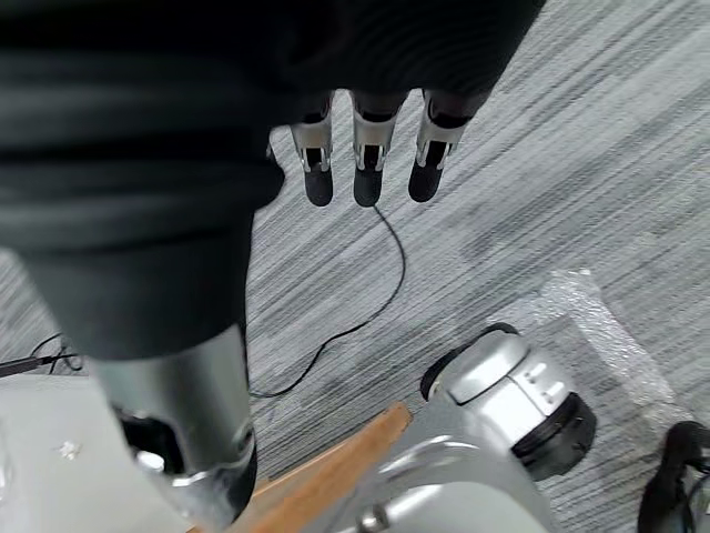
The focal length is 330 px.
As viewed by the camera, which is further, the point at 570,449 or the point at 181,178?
the point at 570,449

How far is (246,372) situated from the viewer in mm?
97

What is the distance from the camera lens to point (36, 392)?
0.780m

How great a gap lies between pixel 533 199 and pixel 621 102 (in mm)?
200

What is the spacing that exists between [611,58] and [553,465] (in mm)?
663

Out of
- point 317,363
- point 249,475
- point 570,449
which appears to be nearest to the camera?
point 249,475

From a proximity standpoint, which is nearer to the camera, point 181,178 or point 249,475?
point 181,178

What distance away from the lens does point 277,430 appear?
2.552ft

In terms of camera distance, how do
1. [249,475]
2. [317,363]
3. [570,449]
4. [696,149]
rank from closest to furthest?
[249,475], [570,449], [696,149], [317,363]

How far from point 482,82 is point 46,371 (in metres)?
1.130

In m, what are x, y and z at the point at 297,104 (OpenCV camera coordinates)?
(-0.009, -0.032, 0.062)

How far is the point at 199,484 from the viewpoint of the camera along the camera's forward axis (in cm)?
9.0

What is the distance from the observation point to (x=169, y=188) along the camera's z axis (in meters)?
0.055

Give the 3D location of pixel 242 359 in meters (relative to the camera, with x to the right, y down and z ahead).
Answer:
(-0.027, 0.020, 0.086)

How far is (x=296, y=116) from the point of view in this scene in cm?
6.3

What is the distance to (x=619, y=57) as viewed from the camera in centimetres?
55.0

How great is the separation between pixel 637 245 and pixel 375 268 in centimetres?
43.4

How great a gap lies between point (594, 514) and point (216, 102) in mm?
735

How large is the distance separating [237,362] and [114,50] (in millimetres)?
65

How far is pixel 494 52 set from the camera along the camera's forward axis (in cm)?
6.7

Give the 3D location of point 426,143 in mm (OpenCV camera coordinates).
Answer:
(34, -57, 142)

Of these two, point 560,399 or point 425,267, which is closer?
point 560,399

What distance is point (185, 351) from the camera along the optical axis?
0.234 feet
